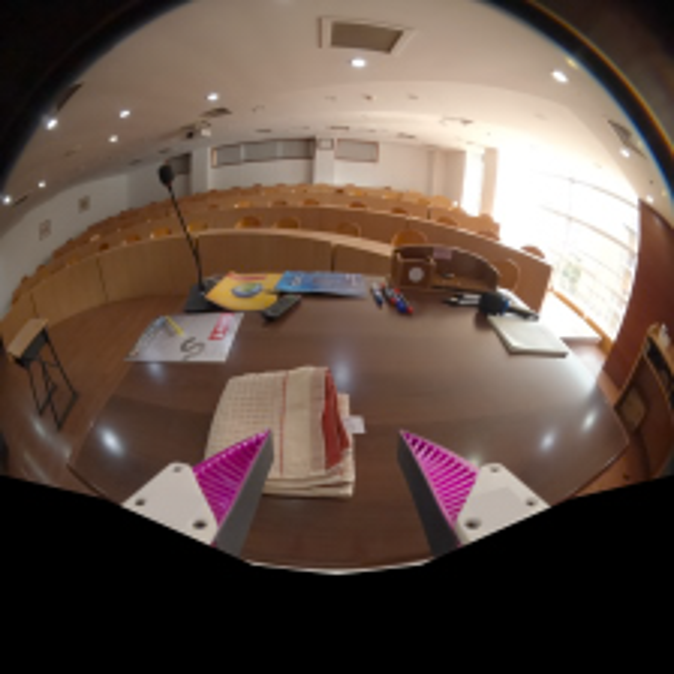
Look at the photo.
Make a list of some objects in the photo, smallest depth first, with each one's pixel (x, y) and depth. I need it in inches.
1. white notebook: [519, 335]; 24.6 in
2. black microphone: [197, 302]; 26.4 in
3. black microphone: [491, 302]; 28.7 in
4. yellow magazine: [236, 290]; 30.4 in
5. blue magazine: [293, 281]; 32.9 in
6. wooden desk organizer: [452, 269]; 35.4 in
7. wooden chair: [507, 269]; 77.5 in
8. wooden chair: [410, 236]; 106.1 in
9. wooden chair: [350, 230]; 107.2 in

